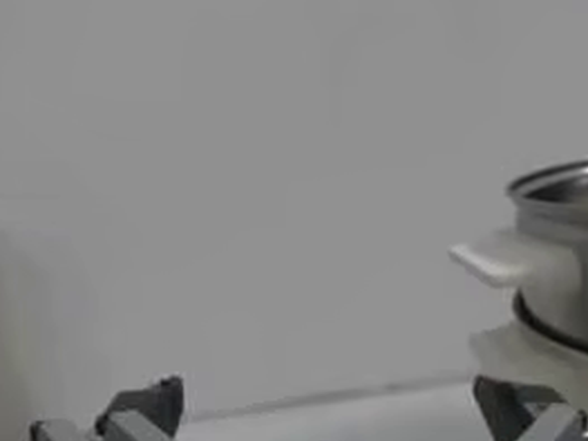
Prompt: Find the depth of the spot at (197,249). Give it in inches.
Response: 28.5 in

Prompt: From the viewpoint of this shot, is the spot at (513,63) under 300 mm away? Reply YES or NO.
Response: NO

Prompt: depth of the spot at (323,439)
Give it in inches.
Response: 26.0 in

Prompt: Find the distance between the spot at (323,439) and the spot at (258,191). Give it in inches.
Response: 9.4 in

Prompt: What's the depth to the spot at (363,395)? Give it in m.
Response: 0.740 m

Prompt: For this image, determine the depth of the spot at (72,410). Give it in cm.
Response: 74.9 cm

